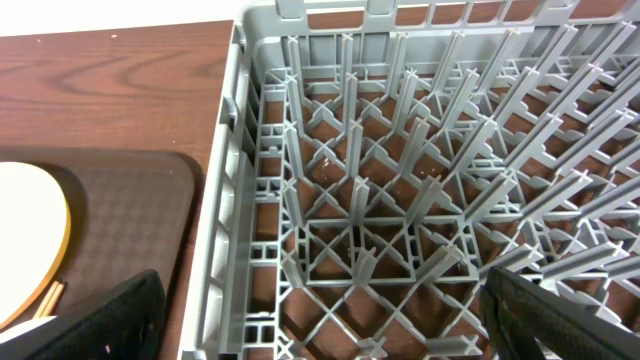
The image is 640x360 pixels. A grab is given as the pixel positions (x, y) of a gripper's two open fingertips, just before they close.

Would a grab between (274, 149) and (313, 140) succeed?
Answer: Yes

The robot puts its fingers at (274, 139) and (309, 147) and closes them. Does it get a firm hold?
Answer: Yes

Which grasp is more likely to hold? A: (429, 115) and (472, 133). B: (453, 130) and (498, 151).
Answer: B

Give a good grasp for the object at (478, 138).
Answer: [[461, 131], [488, 152]]

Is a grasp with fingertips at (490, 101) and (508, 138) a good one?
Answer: No

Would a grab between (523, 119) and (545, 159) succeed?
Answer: Yes

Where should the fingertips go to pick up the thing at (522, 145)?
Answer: [[512, 125], [560, 153]]

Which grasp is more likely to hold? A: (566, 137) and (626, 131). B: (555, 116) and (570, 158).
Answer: A

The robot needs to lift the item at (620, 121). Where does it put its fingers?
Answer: [[574, 115], [620, 160]]

